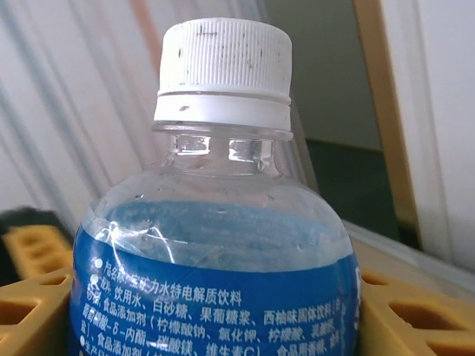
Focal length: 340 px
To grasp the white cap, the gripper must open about 2.9 cm.
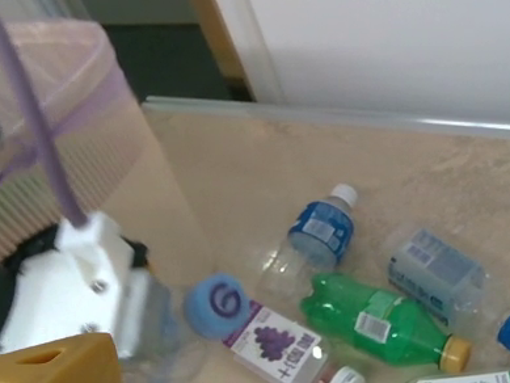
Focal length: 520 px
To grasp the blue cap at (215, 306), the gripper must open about 3.2 cm.
